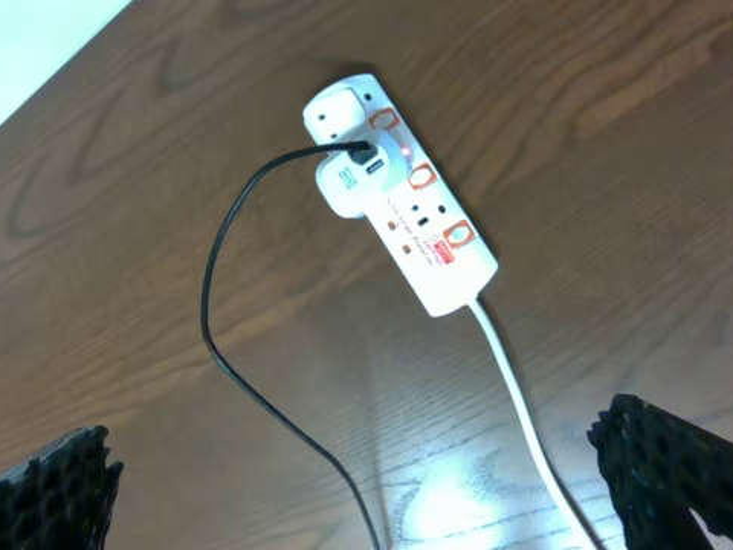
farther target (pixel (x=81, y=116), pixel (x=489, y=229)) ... Pixel (x=81, y=116)
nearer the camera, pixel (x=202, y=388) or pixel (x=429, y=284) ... Pixel (x=429, y=284)
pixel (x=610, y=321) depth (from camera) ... 39 centimetres
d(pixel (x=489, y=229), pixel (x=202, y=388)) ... 30 centimetres
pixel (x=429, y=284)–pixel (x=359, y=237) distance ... 8 centimetres
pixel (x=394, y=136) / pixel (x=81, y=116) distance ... 33 centimetres
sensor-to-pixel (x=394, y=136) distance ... 39 centimetres
